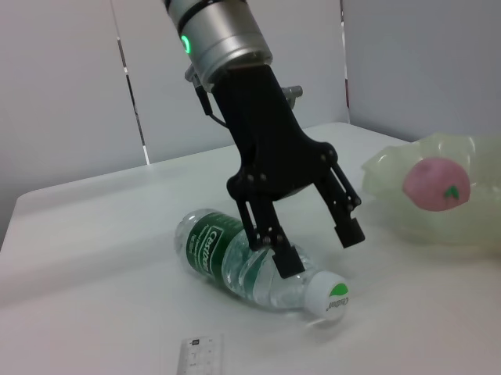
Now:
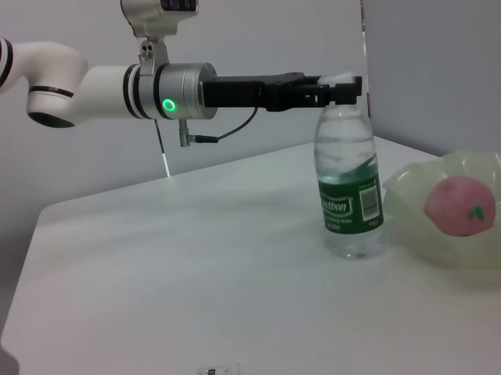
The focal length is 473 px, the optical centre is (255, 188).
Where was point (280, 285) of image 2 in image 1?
hidden
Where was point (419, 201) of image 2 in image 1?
[397, 183]
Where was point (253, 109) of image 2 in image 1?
hidden
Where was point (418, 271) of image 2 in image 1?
[397, 248]
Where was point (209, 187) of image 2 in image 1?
[190, 173]
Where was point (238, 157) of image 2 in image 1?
[218, 145]
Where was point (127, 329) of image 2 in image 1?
[111, 308]
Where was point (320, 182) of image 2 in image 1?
hidden
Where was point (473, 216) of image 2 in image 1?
[449, 195]
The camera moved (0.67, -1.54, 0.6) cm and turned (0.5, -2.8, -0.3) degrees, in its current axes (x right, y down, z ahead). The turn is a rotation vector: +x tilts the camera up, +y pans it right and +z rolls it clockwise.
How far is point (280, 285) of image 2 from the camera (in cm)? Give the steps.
Match in image 1: hidden, so can't triangulate
Depth ≈ 45.3 cm
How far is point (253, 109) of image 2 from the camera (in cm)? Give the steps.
Match in image 1: hidden, so can't triangulate
Depth ≈ 86.5 cm
